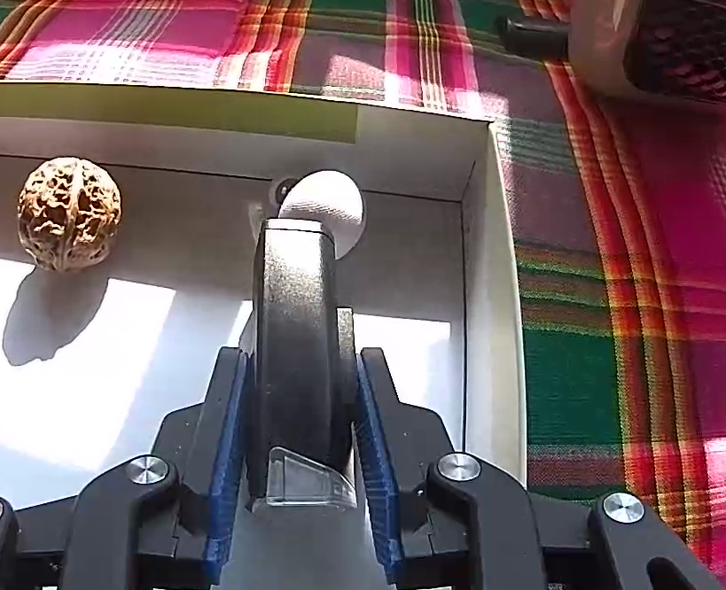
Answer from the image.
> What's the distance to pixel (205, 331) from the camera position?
14.0 cm
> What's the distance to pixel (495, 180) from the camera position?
13.4 cm
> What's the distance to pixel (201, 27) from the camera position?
21.7 cm
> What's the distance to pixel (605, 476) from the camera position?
13.1 cm
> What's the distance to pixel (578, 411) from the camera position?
14.1 cm
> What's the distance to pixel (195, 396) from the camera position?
13.0 cm
